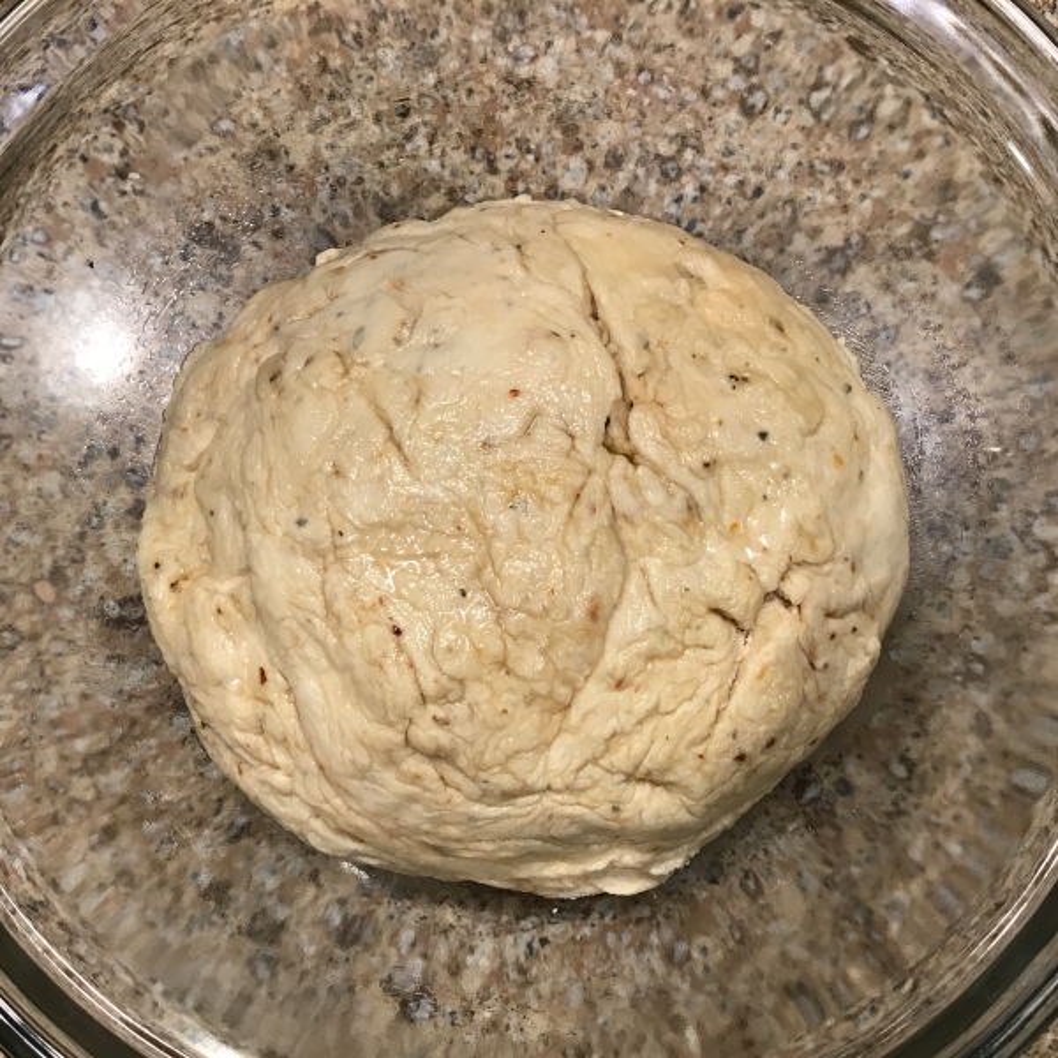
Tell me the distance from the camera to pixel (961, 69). Seen from the camera, pixel (961, 69) lies at a depth of 30.0 centimeters.
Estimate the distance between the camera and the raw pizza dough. Seen from the camera, the raw pizza dough lies at a depth of 25.5 centimeters.
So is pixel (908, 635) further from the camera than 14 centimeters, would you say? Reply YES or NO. YES.
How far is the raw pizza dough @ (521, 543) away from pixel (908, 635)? The raw pizza dough @ (521, 543) and pixel (908, 635) sit about 11.1 centimeters from each other.
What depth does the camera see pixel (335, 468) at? The depth of pixel (335, 468) is 26.0 centimeters.
